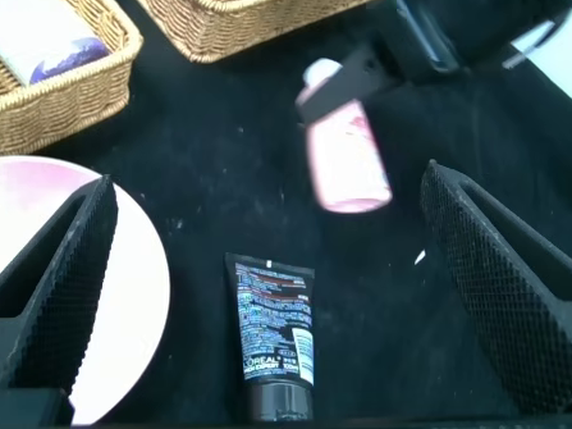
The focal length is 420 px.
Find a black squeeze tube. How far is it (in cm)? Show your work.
Pixel: (273, 286)
Edge pixels: (241, 337), (311, 337)
Size in pixels = 311 − 241 = 70 px
Physical size ≈ 5.0 cm
Distance = focal length × physical size / size in pixels = 420 × 5.0 / 70 = 30.0 cm
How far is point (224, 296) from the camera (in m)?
0.305
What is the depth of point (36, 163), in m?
0.231
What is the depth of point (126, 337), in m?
0.245
